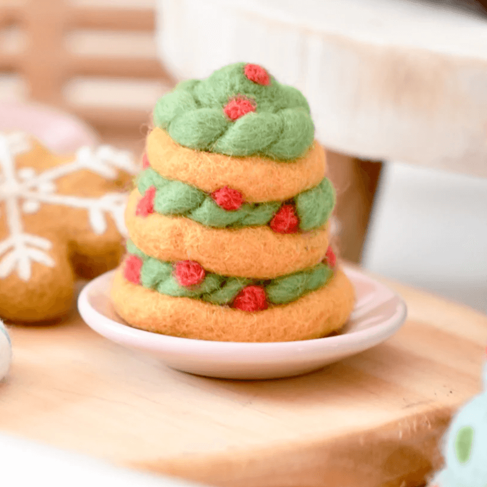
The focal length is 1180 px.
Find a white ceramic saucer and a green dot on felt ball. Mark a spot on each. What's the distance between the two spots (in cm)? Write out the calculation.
White ceramic saucer: at (252, 356), depth ≈ 31.0 cm
Green dot on felt ball: at (464, 444), depth ≈ 26.3 cm
Offset across the image ≈ 4.9 cm
Depth offset = 31.0 − 26.3 = 4.7 cm
Distance = √(offset across the image² + depth offset²) = √(4.9² + 4.7²) = 6.8 cm
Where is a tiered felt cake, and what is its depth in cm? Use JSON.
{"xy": [232, 217], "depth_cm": 31.6}
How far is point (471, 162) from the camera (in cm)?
36.5
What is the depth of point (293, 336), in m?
0.32
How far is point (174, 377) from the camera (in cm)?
33.3
